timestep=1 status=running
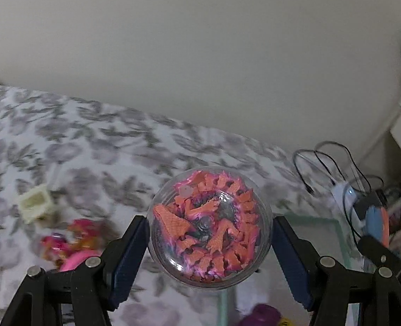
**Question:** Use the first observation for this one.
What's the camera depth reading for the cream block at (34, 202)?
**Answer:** Approximately 21.7 centimeters

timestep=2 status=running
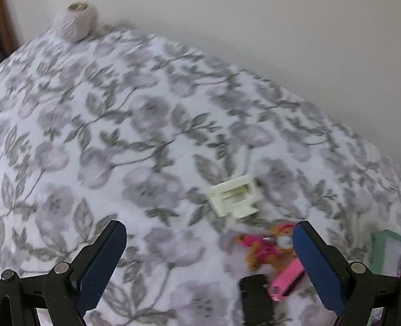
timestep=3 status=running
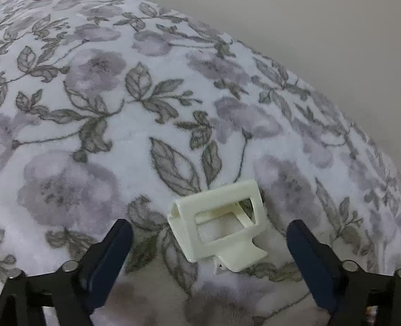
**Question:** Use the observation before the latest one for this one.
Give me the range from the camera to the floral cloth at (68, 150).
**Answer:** Approximately 26.8 centimeters

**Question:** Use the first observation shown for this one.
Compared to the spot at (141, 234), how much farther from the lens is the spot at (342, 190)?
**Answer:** Approximately 29.7 centimeters

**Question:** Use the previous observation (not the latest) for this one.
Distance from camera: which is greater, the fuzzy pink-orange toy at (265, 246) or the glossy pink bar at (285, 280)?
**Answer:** The fuzzy pink-orange toy

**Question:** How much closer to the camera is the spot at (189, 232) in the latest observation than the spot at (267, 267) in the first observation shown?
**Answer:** 16.8 centimeters

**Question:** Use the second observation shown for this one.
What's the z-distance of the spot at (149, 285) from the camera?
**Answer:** Approximately 20.3 centimeters

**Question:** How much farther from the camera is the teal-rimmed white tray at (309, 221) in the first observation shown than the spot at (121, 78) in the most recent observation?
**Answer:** 14.6 centimeters

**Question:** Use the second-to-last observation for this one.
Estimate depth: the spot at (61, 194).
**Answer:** Approximately 23.6 centimeters

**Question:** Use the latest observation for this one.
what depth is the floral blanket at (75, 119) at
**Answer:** Approximately 14.6 centimeters

